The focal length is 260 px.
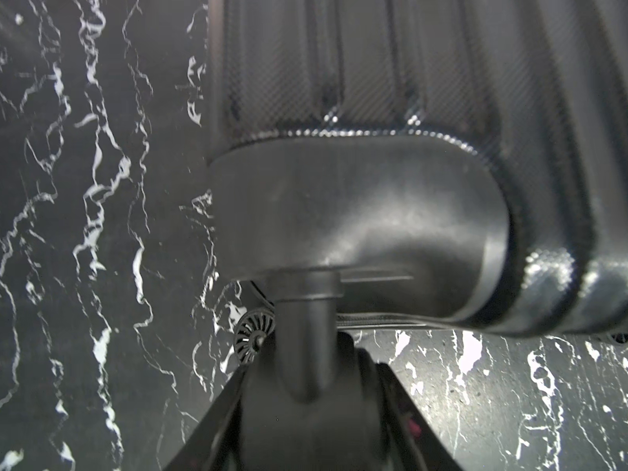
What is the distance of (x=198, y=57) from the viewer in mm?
297

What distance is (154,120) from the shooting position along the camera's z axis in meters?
0.280

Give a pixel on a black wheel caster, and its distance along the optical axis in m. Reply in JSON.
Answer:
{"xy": [252, 333], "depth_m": 0.251}

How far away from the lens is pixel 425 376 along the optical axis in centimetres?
26.8

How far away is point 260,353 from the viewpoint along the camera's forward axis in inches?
2.99

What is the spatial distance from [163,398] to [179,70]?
0.314 metres

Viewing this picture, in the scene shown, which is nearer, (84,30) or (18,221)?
(18,221)

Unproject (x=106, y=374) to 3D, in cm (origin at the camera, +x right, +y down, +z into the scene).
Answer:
(-18.4, 11.6, 23.8)

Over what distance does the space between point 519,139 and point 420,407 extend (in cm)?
27.9

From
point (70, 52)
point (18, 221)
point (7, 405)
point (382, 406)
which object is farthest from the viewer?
point (70, 52)

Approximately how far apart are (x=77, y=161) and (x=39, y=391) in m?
0.200

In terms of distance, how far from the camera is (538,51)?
59mm

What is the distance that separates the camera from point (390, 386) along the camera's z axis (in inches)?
3.11

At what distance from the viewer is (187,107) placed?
28.6cm

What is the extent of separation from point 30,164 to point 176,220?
15.0 centimetres

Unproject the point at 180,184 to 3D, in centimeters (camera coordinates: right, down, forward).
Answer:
(-13.8, -4.9, 27.2)

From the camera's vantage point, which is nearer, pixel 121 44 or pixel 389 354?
pixel 389 354

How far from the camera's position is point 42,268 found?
0.807ft
